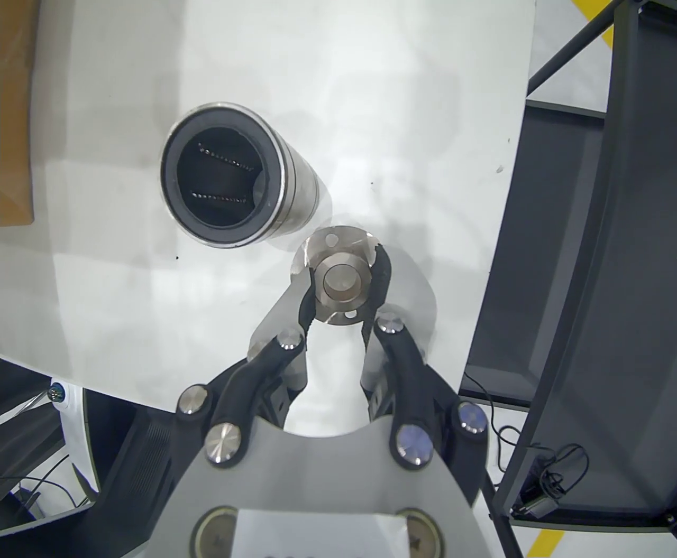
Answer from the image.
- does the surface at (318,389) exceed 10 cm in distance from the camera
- yep
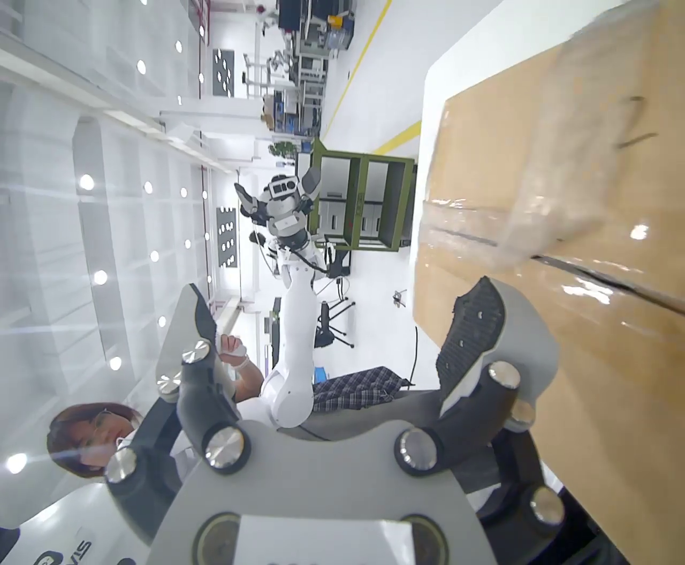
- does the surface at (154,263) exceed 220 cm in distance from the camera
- yep
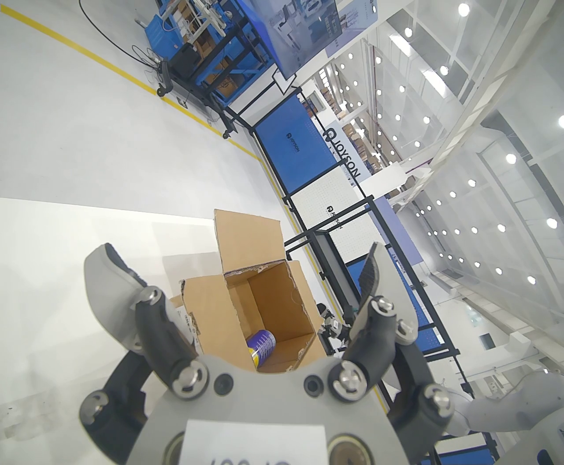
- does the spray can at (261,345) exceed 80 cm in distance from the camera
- nope
